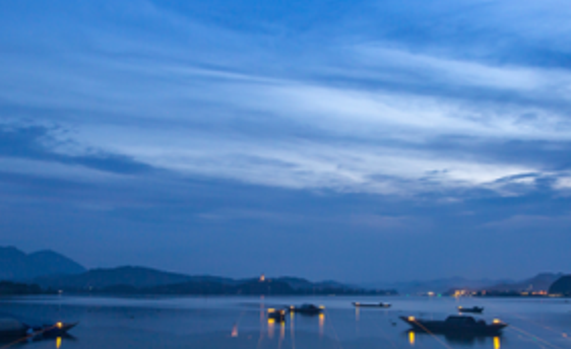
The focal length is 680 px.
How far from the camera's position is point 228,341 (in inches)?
2817

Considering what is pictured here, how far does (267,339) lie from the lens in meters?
74.7

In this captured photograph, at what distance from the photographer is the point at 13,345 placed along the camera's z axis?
66328 millimetres

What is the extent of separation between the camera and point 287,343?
70222 millimetres
